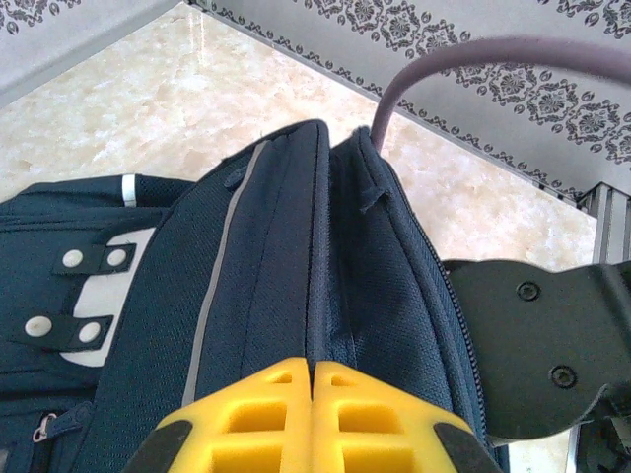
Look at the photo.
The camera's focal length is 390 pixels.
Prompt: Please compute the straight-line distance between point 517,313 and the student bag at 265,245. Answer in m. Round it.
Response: 0.09m

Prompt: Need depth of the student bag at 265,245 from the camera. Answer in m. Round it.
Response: 0.14m

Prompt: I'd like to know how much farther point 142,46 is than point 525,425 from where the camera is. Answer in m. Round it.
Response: 0.43m

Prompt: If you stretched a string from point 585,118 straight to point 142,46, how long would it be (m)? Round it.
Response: 0.62m

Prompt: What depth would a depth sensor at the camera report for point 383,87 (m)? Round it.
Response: 0.64m

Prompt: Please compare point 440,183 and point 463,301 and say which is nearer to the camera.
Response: point 463,301

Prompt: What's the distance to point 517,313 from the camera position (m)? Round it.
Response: 0.13m

